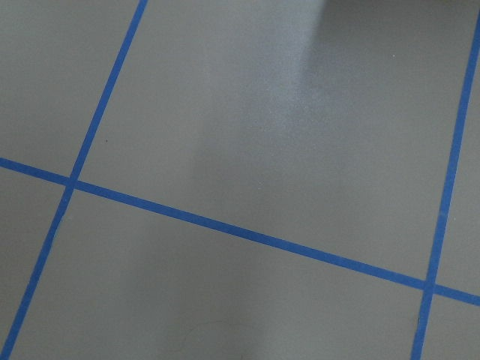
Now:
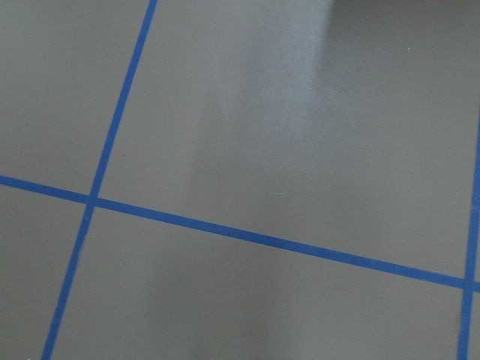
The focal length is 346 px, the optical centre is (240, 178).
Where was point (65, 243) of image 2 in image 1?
[42, 222]
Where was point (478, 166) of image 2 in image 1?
[447, 176]
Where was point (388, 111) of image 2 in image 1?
[368, 116]
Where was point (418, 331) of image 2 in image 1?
[378, 328]
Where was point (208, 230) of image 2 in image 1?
[185, 219]
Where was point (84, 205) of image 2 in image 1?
[63, 187]
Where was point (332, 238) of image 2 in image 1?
[304, 234]
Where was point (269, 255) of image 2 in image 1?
[243, 247]
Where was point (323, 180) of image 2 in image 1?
[300, 178]
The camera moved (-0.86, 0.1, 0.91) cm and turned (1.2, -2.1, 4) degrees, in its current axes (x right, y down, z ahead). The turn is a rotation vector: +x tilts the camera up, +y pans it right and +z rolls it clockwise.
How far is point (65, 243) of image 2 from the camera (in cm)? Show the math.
Match in image 1: (42, 222)
Lens distortion: small
Corrected for the turn = (42, 222) rotated by (-1.2, 2.1, -4) degrees = (62, 241)
Parallax in x = 62 - 65 = -3 px, too small to triangulate
Depth ≈ 37.6 cm
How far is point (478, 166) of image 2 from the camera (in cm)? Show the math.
Match in image 1: (447, 176)
Lens distortion: small
Corrected for the turn = (447, 176) rotated by (-1.2, 2.1, -4) degrees = (464, 168)
Parallax in x = 464 - 478 = -14 px
Pixels from centre = 464 - 240 = 224 px
Depth = (focal length · move right - pixels from centre · move ahead) / parallax = (346 · (-0.86) - 224 · 0.91) / (-14) = (-297.56 - 203.84) / (-14) = -501.4 / (-14) = 35.8 cm
